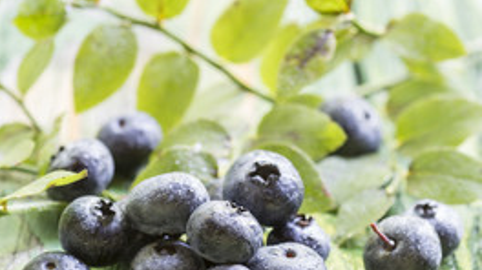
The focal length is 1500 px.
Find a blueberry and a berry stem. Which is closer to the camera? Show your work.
Blueberry: pixel (165, 203), depth ≈ 19.1 cm
Berry stem: pixel (181, 44), depth ≈ 21.7 cm
Depths: 19.1 < 21.7
Closer: blueberry
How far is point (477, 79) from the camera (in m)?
0.250
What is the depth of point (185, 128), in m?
0.215
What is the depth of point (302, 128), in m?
0.211
